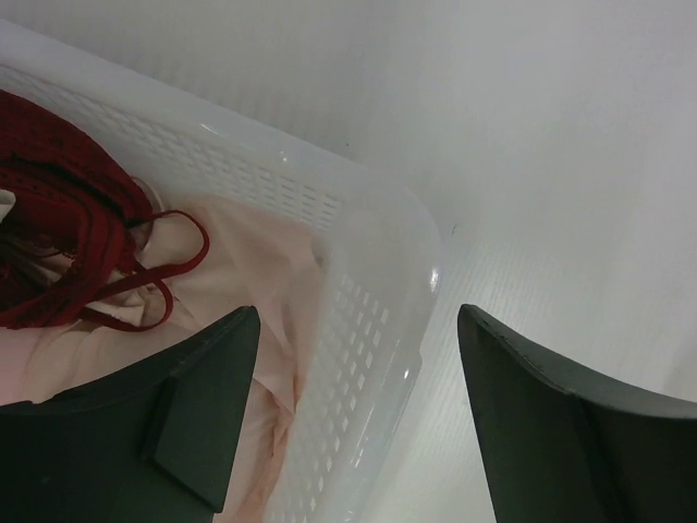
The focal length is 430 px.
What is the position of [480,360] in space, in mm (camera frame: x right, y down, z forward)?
(37, 28, 122)

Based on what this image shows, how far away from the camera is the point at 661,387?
0.29m

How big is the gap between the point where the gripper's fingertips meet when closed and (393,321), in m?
0.03

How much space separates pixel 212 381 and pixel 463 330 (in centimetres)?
8.2

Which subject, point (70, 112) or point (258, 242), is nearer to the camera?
point (70, 112)

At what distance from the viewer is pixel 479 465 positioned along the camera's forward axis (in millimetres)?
288

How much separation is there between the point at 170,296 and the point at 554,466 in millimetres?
219

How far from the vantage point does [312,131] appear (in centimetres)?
26.1

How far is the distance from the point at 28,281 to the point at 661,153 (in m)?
0.39

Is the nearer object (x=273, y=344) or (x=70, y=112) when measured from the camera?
(x=70, y=112)

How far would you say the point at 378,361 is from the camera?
176mm

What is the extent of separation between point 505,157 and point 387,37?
10.4cm

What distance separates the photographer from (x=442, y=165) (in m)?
0.27

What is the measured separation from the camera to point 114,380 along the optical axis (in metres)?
0.08

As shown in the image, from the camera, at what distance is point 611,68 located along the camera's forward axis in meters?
0.26

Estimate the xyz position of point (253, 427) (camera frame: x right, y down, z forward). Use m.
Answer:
(-0.059, 0.097, 0.249)

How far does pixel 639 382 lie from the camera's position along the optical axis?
28.6 cm

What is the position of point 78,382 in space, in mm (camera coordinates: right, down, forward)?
(-152, 67, 233)

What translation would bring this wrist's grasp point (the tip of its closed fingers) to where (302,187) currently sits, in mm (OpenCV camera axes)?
(-23, -51, 32)

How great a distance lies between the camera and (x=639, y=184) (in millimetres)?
272

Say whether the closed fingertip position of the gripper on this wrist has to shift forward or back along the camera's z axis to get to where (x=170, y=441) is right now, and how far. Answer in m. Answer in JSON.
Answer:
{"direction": "back", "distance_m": 0.067}

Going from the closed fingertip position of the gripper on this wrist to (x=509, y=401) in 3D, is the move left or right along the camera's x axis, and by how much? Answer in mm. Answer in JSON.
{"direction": "right", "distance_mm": 35}

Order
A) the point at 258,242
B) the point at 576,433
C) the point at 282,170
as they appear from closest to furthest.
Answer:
the point at 576,433
the point at 282,170
the point at 258,242

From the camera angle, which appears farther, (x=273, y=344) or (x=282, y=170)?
(x=273, y=344)

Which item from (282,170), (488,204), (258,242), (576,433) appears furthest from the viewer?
(488,204)

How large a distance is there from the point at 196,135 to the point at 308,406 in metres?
0.16

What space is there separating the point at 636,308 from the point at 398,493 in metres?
0.20
